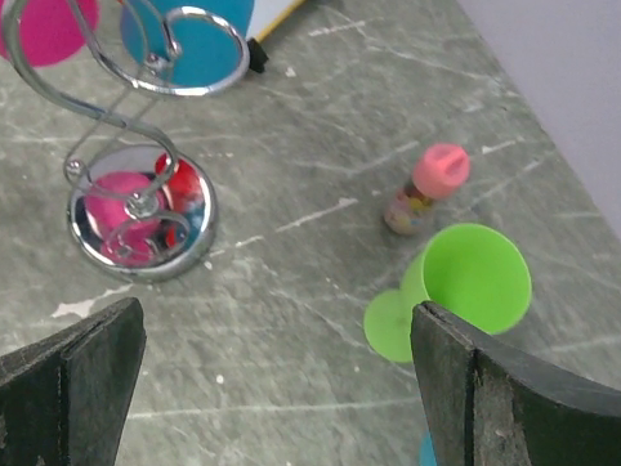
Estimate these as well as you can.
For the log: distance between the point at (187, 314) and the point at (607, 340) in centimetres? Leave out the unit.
44.3
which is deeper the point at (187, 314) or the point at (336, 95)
point at (336, 95)
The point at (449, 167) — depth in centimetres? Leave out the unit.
43.6
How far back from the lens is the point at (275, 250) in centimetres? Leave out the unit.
52.0
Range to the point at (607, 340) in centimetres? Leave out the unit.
54.5
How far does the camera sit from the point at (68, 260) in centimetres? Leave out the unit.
48.1
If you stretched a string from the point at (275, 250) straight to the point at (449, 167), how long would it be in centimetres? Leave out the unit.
19.0
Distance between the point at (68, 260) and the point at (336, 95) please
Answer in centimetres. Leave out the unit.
34.9
